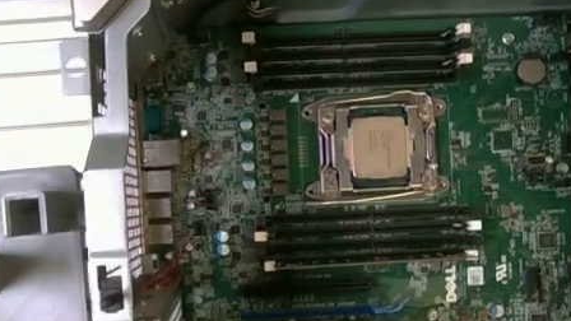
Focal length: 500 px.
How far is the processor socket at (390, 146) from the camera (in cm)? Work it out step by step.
Physical size ≈ 8.3 cm
Opposite edges: (319, 150), (436, 144)
Size in pixels = √((436 - 319)² + (150 - 144)²) = 117 px
Distance from the camera = focal length × physical size / size in pixels = 500 × 8.3 / 117 = 35.5 cm
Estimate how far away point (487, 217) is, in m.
0.356
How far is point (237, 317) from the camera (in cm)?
35.9
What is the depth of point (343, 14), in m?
0.347
